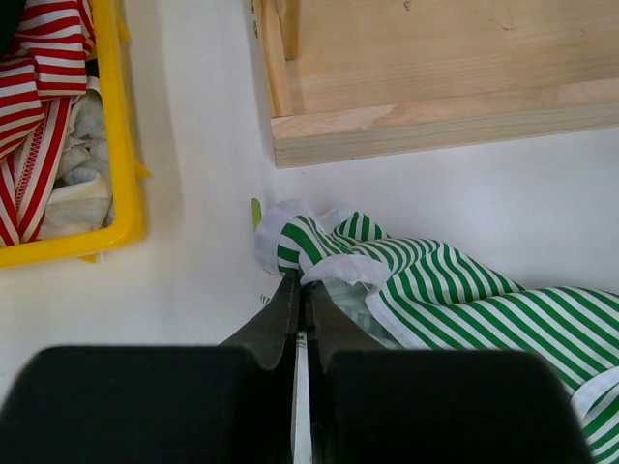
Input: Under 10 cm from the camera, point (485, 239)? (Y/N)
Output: N
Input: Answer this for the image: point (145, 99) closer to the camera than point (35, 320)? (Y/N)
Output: N
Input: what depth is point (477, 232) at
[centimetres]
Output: 30 cm or so.
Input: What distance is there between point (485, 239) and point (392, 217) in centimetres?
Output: roughly 8 cm
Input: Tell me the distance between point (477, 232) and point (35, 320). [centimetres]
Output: Around 34 cm, point to point.
